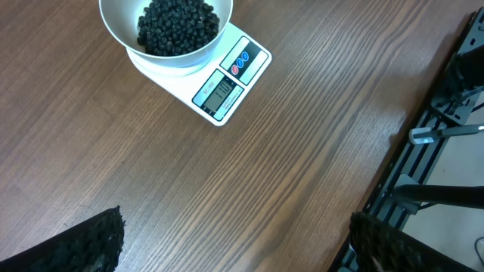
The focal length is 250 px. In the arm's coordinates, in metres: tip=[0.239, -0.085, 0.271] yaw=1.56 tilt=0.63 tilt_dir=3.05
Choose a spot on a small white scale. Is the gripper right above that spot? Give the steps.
Small white scale: at (215, 85)
Spot straight below the gripper: (230, 189)
Error right in the image ~ -0.026 m
Error up in the image ~ 0.159 m
Image right, in the arm's axes = (cos(yaw), sin(yaw)) = (cos(1.56), sin(1.56)) = (0.011, 1.000)
Image up, in the arm's axes = (-sin(yaw), cos(yaw)) = (-1.000, 0.011)
Move = error right * image right + error up * image up = -0.026 * (0.011, 1.000) + 0.159 * (-1.000, 0.011) = (-0.159, -0.024) m
Target = tip + move = (0.239, -0.085) + (-0.159, -0.024) = (0.080, -0.109) m
Length of the move = sqrt((-0.159)**2 + (-0.024)**2) = 0.161 m
Lined up (within 0.02 m)? 0.161 >= 0.02, so no
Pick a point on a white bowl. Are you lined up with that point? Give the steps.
White bowl: at (122, 11)
Spot straight below the gripper: (230, 189)
Error right in the image ~ -0.156 m
Error up in the image ~ 0.243 m
Image right, in the arm's axes = (cos(yaw), sin(yaw)) = (cos(1.56), sin(1.56)) = (0.011, 1.000)
Image up, in the arm's axes = (-sin(yaw), cos(yaw)) = (-1.000, 0.011)
Move = error right * image right + error up * image up = -0.156 * (0.011, 1.000) + 0.243 * (-1.000, 0.011) = (-0.245, -0.153) m
Target = tip + move = (0.239, -0.085) + (-0.245, -0.153) = (-0.006, -0.238) m
Length of the move = sqrt((-0.245)**2 + (-0.153)**2) = 0.289 m
Lined up (within 0.02 m)? 0.289 >= 0.02, so no
